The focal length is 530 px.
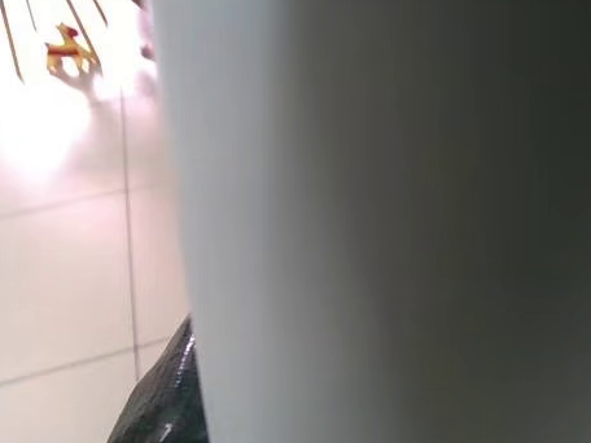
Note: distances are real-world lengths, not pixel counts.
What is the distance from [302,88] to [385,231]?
0.055 feet

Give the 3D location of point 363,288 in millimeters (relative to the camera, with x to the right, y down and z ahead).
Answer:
(7, 7, 54)

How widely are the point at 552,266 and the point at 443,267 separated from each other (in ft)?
0.035

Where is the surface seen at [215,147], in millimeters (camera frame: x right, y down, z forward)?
(-9, -9, 61)

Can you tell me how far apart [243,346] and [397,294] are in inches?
0.77

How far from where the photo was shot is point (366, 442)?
0.057m

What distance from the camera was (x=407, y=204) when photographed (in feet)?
0.170

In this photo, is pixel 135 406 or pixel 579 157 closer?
pixel 579 157

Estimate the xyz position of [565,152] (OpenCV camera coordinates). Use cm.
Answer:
(2.6, -0.7, 4.9)

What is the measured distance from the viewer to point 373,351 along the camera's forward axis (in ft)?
0.182

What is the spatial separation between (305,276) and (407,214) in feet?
0.042

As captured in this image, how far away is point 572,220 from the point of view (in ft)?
0.164

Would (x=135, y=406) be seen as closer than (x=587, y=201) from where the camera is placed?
No

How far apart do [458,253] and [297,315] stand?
1.8 cm

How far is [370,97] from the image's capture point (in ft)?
0.167

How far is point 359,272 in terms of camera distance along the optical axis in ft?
0.178

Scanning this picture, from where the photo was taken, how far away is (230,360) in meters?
0.063

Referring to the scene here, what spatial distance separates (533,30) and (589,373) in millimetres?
35

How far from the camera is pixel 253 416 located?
6.2 centimetres

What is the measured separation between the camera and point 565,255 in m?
0.051
